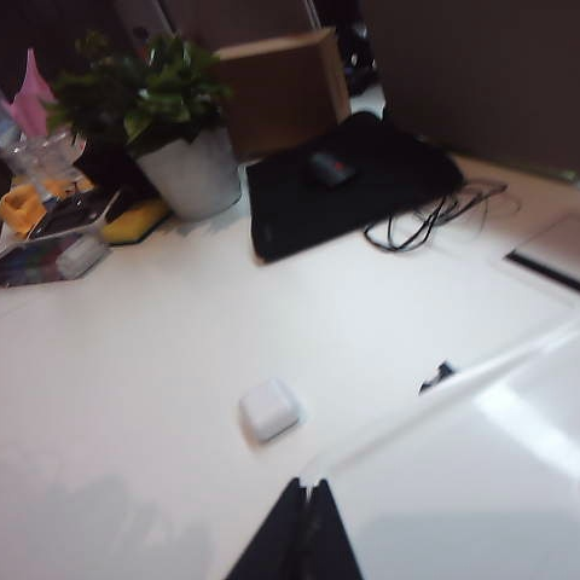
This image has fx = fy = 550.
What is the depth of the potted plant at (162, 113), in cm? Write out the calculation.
Real size ≈ 18.4 cm
Edge pixels: (133, 156), (206, 51)
Size in pixels = √((206 - 133)² + (156 - 51)²) = 128 px
Depth = focal length · real size / size in pixels = 550 · 18.4 / 128 = 79.1 cm
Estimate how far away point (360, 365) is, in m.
0.483
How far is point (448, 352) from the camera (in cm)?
46.4
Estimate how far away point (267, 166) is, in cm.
92.9
